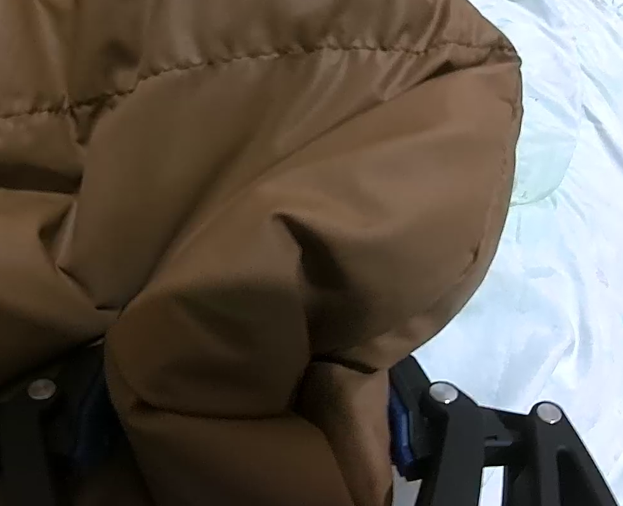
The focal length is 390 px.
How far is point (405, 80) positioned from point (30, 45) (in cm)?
9.9

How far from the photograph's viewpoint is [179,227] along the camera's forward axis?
94 millimetres

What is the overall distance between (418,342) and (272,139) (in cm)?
6.2

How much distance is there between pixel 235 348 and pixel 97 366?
3.8cm

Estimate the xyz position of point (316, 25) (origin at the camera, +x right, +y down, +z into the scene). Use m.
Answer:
(0.003, -0.056, 0.087)

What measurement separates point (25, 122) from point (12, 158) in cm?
1.0

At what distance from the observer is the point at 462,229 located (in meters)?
0.09

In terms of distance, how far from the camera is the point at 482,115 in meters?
0.09

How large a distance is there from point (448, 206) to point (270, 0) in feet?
0.21

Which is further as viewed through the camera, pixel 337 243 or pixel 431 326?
pixel 431 326

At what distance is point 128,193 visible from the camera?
0.09 m

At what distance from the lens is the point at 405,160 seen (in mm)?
80

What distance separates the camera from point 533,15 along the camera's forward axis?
0.28 m

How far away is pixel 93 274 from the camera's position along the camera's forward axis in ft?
0.29

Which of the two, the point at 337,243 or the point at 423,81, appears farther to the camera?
the point at 423,81

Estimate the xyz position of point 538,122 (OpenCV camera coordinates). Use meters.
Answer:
(0.149, -0.077, 0.213)

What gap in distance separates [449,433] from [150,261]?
0.266 ft

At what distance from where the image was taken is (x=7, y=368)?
2.92 inches

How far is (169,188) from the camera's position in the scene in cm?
9.1

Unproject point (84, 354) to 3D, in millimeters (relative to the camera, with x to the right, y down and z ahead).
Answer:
(-56, 27, 85)
